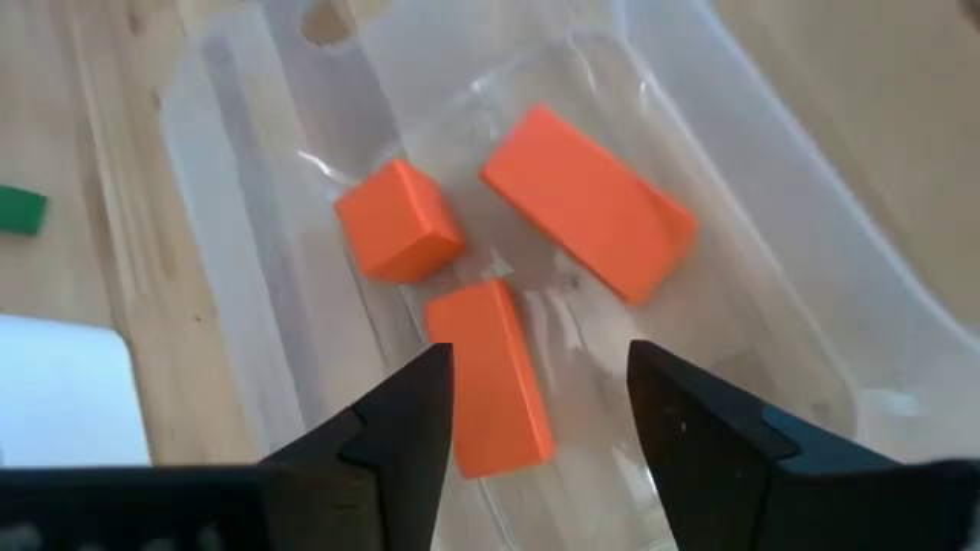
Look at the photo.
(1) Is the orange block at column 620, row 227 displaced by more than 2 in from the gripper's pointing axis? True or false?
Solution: false
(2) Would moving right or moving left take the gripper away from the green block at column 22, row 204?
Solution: right
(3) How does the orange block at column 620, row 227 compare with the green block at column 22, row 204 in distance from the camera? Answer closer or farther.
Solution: closer
